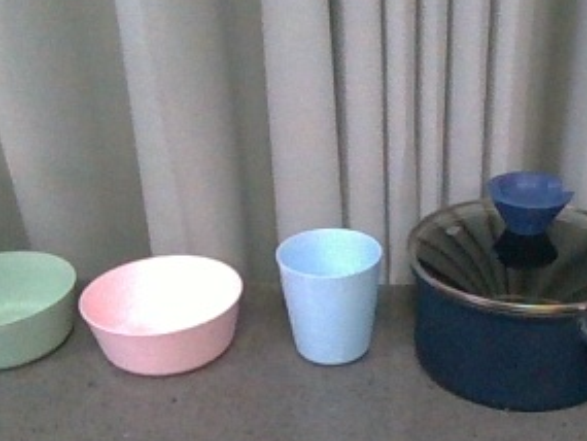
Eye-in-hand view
the pot depth from viewpoint (cm) ... 50
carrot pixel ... Carrot not found
